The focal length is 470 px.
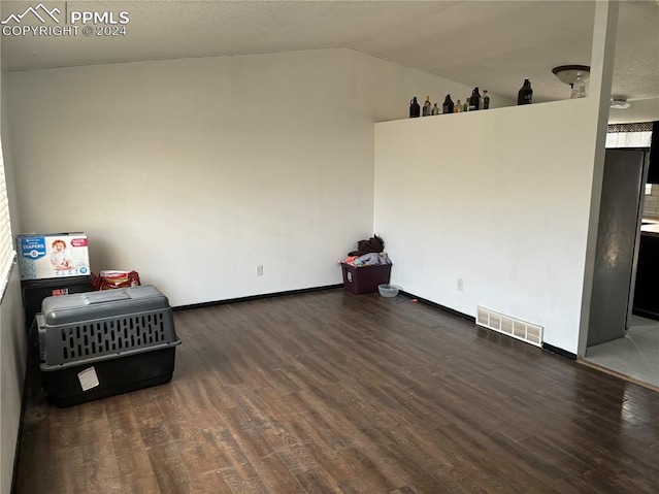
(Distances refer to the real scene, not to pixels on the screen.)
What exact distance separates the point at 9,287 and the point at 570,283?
12.5 feet

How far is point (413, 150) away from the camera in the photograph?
5.08m

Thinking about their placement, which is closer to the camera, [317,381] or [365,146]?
[317,381]

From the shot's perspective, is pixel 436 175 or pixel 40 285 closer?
pixel 40 285

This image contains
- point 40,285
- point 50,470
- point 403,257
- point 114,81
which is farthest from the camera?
point 403,257

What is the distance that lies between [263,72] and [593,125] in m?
3.15

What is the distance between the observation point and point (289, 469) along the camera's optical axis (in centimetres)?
235

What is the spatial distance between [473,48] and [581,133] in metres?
1.83

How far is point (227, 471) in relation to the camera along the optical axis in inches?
92.0

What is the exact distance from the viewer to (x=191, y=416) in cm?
286

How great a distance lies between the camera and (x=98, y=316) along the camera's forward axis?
2.96 metres

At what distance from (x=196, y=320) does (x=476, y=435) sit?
2.87 m

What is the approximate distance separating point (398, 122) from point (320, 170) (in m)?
1.03

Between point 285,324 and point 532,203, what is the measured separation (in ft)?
7.89

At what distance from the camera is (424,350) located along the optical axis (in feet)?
12.5

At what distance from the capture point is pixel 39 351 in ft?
9.43

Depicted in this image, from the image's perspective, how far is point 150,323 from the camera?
311 centimetres

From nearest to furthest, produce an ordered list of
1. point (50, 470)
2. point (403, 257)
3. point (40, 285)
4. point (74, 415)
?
point (50, 470) → point (74, 415) → point (40, 285) → point (403, 257)

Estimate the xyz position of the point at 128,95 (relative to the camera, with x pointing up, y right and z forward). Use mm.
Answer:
(1392, -1846, 4346)

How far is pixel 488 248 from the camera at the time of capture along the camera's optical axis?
4.29 m

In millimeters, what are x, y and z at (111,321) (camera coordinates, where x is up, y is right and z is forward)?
(-468, -1373, 2986)

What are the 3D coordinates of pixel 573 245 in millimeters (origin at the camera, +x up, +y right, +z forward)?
(8, 1823, 3527)

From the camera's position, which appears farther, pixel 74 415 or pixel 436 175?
pixel 436 175
